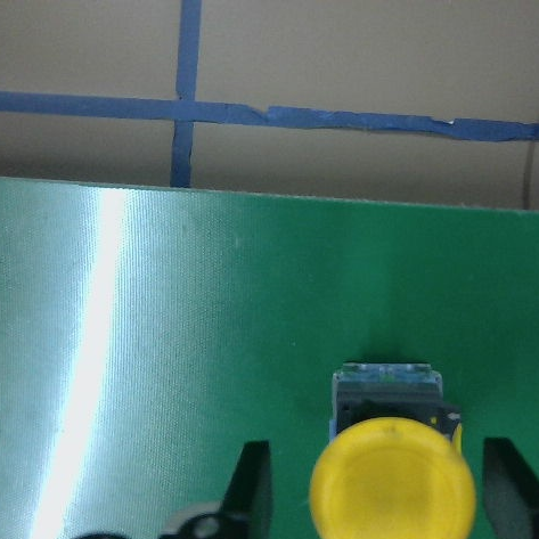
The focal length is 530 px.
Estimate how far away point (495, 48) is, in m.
0.244
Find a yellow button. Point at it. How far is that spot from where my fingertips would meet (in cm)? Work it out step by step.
Where the fingertips would meet: pixel (376, 468), depth ≈ 16.0 cm
Yellow button: pixel (391, 481), depth ≈ 14.5 cm
Forward = object depth - fingertip depth = 14.5 - 16.0 = -1.5 cm
Right of the fingertips ≈ 0.3 cm
Down from the fingertips ≈ -0.2 cm
Distance = √(forward² + right² + down²) = √((-1.5)² + 0.3² + (-0.2)²) = 1.5 cm
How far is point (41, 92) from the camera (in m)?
0.261
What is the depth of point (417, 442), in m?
0.146
